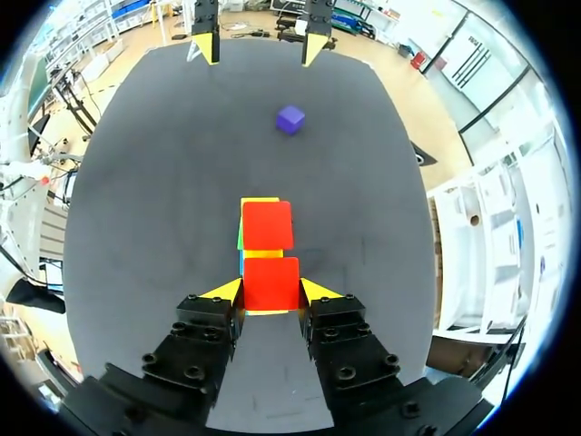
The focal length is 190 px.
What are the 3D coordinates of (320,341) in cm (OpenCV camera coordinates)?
(1.7, 5.0, 6.0)

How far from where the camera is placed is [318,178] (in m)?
0.267

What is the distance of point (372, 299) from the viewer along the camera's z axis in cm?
23.1

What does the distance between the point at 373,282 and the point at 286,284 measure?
0.655 feet

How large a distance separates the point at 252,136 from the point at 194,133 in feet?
0.297

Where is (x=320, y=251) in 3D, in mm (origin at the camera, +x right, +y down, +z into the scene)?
(56, 52, 239)

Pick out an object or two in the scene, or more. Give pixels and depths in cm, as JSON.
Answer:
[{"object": "red cube", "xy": [270, 283], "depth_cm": 10.3}]

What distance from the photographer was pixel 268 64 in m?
0.329

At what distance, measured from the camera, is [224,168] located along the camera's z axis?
249 mm

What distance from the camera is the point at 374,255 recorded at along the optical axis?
249 mm

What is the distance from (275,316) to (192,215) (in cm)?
16.1

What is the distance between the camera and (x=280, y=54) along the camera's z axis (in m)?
0.349

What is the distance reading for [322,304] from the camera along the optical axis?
0.077 m

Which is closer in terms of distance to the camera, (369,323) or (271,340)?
(271,340)

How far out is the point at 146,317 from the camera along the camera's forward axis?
0.582 feet

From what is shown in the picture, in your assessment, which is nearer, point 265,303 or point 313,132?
point 265,303

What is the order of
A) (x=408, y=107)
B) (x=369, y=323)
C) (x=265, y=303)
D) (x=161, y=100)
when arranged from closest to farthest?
(x=265, y=303), (x=369, y=323), (x=161, y=100), (x=408, y=107)

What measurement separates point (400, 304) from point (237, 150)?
13.74 inches
